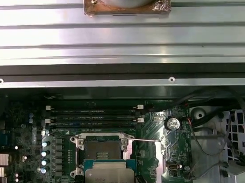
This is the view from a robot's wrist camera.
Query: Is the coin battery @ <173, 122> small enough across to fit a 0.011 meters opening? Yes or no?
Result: No
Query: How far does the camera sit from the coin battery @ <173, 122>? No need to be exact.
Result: 0.28 meters
